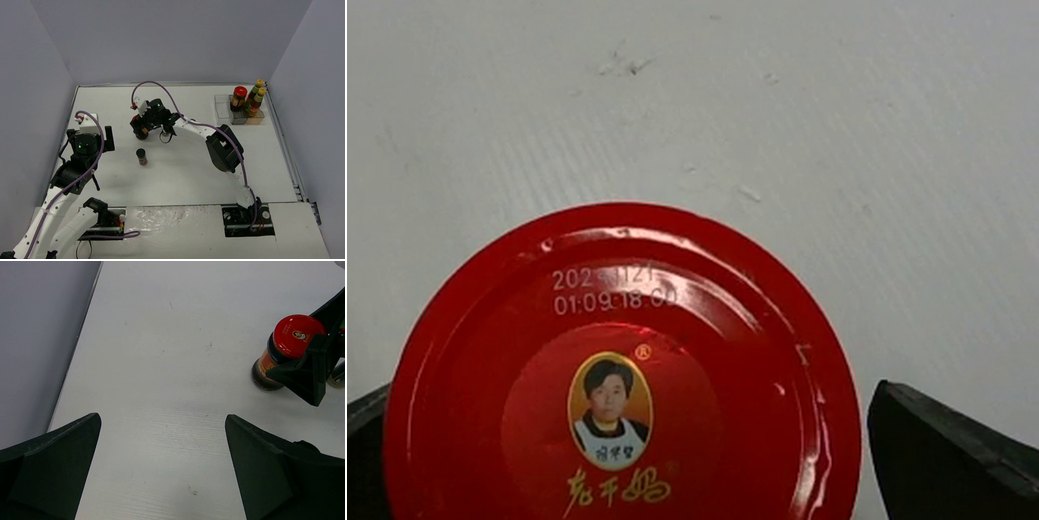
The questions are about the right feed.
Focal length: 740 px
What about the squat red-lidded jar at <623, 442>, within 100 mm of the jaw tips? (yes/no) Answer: yes
